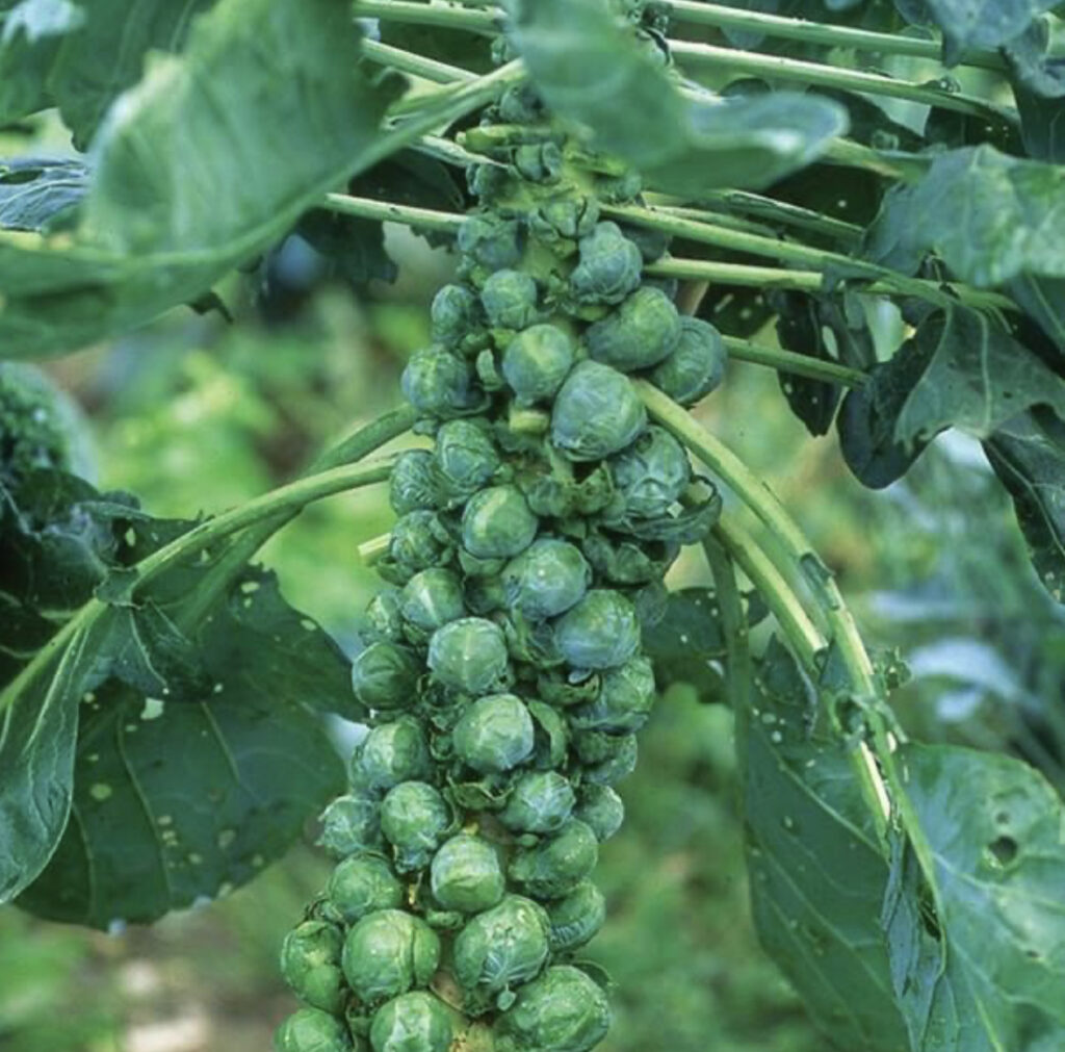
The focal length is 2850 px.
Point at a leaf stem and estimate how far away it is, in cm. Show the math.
Position in the image: (826, 76)
Edges: (669, 47), (1014, 118)
Size in pixels = √((1014 - 669)² + (118 - 47)²) = 352 px
Physical size ≈ 13.2 cm
Depth = focal length × physical size / size in pixels = 2850 × 13.2 / 352 = 106.9 cm
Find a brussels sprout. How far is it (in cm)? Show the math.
Position in the image: (595, 412)
Edges: (571, 459), (617, 370)
Size in pixels = √((617 - 571)² + (459 - 370)²) = 100 px
Physical size ≈ 3.4 cm
Depth = focal length × physical size / size in pixels = 2850 × 3.4 / 100 = 96.9 cm
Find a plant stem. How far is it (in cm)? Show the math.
Position in the image: (816, 281)
Edges: (648, 265), (1015, 304)
Size in pixels = √((1015 - 648)² + (304 - 265)²) = 369 px
Physical size ≈ 13.8 cm
Depth = focal length × physical size / size in pixels = 2850 × 13.8 / 369 = 106.6 cm
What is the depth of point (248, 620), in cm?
121.2
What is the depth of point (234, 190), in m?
0.892
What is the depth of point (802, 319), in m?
1.189
